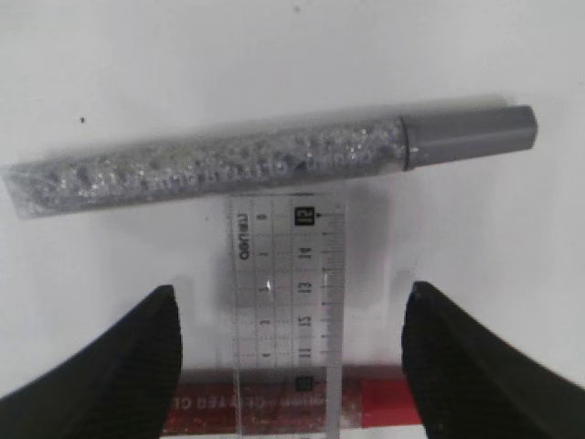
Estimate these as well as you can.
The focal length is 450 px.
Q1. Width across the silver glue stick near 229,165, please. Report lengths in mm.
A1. 13 millimetres.

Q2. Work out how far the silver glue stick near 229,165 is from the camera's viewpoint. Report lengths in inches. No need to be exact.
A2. 4 inches.

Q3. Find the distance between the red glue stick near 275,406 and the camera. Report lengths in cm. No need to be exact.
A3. 13 centimetres.

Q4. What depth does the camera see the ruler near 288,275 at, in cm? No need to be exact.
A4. 12 centimetres.

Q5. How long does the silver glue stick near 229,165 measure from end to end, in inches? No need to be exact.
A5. 5 inches.

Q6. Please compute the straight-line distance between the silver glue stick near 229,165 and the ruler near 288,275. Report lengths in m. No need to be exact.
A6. 0.03 metres.

